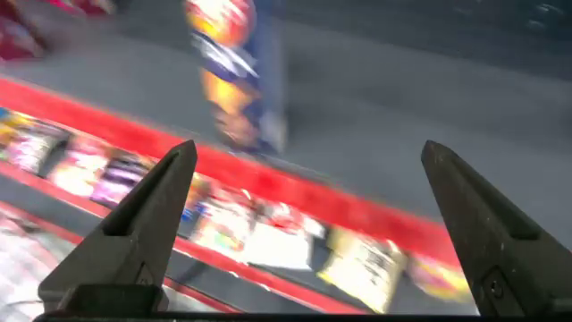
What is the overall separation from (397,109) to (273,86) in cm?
20.6

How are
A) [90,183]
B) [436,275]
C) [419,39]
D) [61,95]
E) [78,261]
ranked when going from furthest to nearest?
1. [90,183]
2. [436,275]
3. [419,39]
4. [61,95]
5. [78,261]

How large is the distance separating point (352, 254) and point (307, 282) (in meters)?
0.116

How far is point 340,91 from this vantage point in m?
0.390

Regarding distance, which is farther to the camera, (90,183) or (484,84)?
(90,183)

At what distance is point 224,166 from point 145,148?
0.105 metres

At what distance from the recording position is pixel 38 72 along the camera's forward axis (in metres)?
0.389

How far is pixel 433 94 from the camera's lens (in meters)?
0.399

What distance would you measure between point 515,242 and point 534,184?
1.002 feet

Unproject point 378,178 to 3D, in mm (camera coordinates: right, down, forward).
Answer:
(93, 15, 301)

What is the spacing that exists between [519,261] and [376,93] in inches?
13.58

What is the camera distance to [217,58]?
201mm

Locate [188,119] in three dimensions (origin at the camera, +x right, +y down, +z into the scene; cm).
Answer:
(-11.7, -5.2, 34.7)

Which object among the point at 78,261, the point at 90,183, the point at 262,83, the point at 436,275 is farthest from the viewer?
the point at 90,183

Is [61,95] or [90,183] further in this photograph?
[90,183]

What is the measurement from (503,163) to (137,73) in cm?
46.6

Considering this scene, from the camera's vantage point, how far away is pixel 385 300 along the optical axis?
2.066 ft

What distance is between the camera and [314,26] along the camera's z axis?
48.9 centimetres

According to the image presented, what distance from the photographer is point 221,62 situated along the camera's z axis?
202 millimetres

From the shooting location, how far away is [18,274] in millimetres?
1045

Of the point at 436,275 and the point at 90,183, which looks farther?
the point at 90,183

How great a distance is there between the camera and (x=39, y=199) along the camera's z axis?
1.168 m

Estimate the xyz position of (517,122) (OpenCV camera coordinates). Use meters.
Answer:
(0.289, -0.052, 0.372)
